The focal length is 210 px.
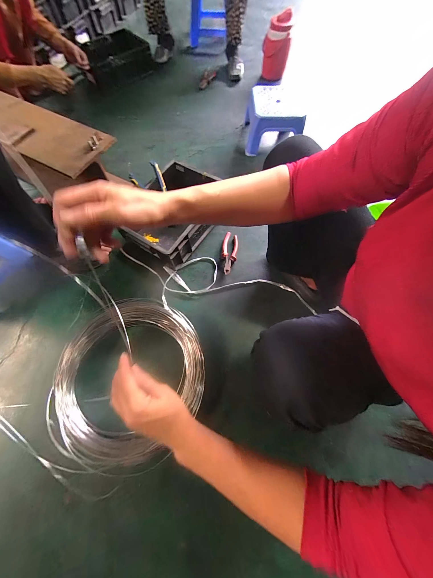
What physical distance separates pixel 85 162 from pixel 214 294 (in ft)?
1.853

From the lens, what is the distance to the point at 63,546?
1.645 feet

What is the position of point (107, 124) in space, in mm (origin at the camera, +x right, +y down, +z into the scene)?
(-539, -816, 1031)

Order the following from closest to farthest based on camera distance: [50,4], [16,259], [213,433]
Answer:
[213,433] → [16,259] → [50,4]

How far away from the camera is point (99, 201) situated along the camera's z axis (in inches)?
8.55

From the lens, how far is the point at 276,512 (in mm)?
231

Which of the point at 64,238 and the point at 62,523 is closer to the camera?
the point at 64,238

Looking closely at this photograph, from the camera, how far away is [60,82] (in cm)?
90.3

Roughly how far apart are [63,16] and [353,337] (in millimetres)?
2027

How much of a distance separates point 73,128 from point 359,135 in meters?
0.844

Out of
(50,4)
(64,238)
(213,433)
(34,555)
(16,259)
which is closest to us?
(64,238)

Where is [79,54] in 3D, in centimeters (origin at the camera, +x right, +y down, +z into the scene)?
(-59.0, -100.9, 89.3)

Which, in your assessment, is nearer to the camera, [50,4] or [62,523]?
[62,523]

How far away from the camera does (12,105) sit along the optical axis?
70.9cm

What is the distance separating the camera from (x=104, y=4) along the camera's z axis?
127.5cm

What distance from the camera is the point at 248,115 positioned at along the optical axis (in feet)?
3.141

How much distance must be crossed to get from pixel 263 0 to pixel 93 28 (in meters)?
1.236

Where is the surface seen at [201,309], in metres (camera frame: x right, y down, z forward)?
(-0.049, 0.069, 0.687)

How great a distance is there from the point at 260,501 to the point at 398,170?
38.6cm

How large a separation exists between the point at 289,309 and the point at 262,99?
96.8cm

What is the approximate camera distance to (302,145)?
0.386m

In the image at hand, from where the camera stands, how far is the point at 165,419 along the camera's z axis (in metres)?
0.272

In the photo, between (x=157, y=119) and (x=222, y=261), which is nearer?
(x=222, y=261)
